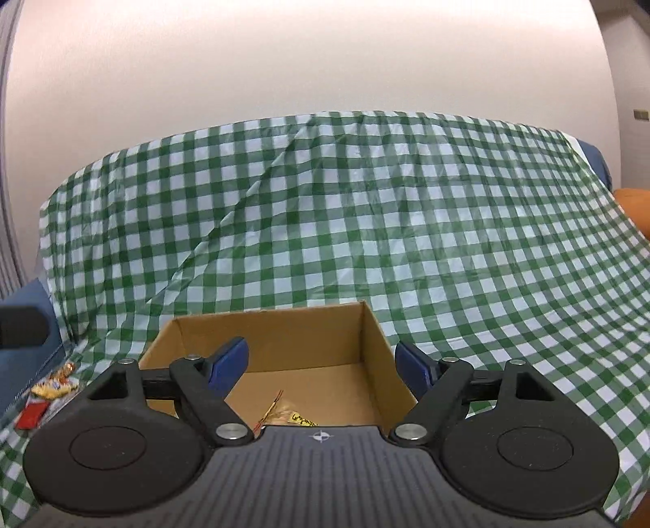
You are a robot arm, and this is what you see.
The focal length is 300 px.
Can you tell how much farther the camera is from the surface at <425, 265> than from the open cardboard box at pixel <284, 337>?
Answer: 18.8 cm.
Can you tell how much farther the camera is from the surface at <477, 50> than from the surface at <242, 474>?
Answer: 70.4 cm.
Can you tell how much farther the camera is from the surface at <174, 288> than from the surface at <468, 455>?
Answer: 54.4 cm.
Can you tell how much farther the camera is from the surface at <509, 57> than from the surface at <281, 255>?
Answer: 14.3 cm.
